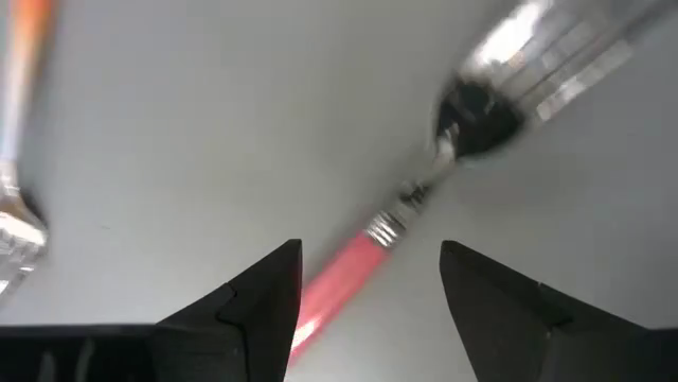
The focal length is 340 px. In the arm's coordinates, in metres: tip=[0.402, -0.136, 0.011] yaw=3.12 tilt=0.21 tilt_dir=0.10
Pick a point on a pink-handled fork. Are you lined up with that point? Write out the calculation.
Pink-handled fork: pixel (350, 270)
Going straight down, the gripper lands at: (376, 241)
Offset right in the image ~ -0.009 m
Offset up in the image ~ -0.012 m
Image right, in the arm's axes = (cos(yaw), sin(yaw)) = (cos(3.12), sin(3.12)) = (-1.000, 0.022)
Image up, in the arm's axes = (-sin(yaw), cos(yaw)) = (-0.022, -1.000)
Move = offset right * image right + offset up * image up = -0.009 * (-1.000, 0.022) + (-0.012) * (-0.022, -1.000) = (0.009, 0.012) m
New position = tip + move = (0.402, -0.136) + (0.009, 0.012) = (0.411, -0.124) m
Distance to move = sqrt(0.009**2 + 0.012**2) = 0.015 m
Lined up (within 0.02 m)? 0.015 < 0.02, so yes
